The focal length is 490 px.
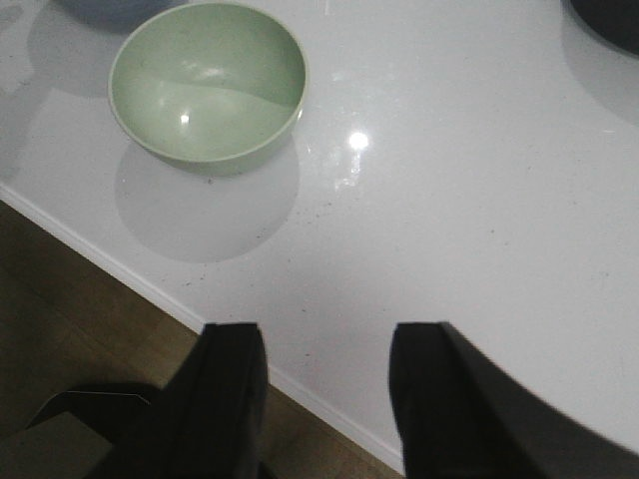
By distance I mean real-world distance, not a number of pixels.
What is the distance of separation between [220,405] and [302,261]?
0.26 metres

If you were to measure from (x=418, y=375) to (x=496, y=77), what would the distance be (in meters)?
0.37

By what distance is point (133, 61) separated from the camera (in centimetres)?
35.1

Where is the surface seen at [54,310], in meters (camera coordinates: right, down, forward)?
(-0.564, 0.179, 1.069)

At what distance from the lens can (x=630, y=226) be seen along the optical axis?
360 mm

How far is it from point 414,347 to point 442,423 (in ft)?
0.07

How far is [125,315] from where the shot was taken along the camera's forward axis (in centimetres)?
106.9

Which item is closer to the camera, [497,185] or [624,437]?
[624,437]

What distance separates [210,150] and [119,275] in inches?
4.42

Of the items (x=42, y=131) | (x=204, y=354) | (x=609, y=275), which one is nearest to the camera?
(x=204, y=354)

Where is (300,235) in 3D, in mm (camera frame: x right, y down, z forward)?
(-12, 5, 351)

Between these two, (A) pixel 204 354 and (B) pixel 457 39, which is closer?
(A) pixel 204 354

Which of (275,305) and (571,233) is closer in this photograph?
(275,305)

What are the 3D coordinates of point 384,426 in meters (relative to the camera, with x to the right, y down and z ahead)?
(0.042, 0.123, 0.305)

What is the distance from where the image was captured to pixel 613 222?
361 millimetres

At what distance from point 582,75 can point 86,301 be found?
3.357 ft

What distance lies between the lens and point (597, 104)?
0.40m

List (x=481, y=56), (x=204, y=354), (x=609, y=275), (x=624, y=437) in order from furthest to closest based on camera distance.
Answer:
1. (x=481, y=56)
2. (x=609, y=275)
3. (x=624, y=437)
4. (x=204, y=354)

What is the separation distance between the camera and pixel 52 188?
361 millimetres

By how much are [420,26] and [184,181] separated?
0.795 ft

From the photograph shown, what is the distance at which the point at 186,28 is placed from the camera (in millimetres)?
370

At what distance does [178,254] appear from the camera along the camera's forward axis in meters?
0.34

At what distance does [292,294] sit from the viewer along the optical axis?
33.5 cm
